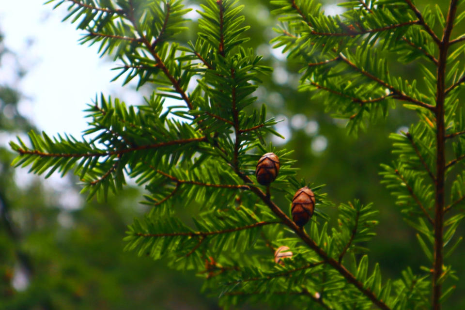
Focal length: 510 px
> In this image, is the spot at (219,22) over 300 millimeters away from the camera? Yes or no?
no
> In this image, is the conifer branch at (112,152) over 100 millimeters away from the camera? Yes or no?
yes
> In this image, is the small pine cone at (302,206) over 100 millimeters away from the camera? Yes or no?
yes
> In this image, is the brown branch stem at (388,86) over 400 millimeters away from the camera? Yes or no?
no
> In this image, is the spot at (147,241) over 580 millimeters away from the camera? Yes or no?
no
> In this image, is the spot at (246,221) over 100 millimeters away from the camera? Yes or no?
yes
